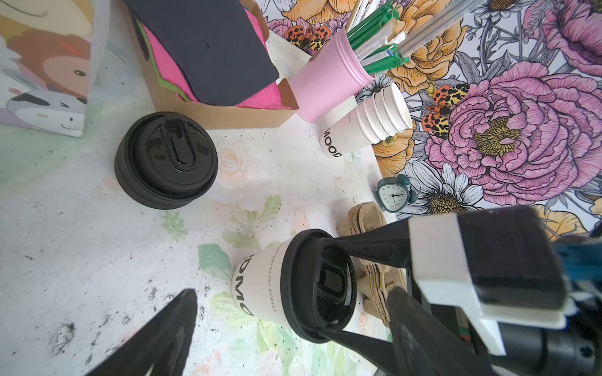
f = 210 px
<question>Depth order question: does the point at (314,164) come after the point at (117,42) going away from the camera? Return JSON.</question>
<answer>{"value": true}</answer>
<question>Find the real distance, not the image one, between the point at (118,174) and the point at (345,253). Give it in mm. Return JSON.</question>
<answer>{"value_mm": 224}</answer>
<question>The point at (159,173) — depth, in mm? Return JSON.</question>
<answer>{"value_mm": 188}</answer>
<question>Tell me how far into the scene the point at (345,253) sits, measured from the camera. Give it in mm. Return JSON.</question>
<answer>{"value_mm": 207}</answer>
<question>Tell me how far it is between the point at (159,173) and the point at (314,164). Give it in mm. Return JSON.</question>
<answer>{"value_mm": 295}</answer>
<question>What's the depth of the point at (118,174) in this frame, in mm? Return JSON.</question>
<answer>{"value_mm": 194}</answer>
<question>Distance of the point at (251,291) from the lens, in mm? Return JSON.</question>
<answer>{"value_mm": 209}</answer>
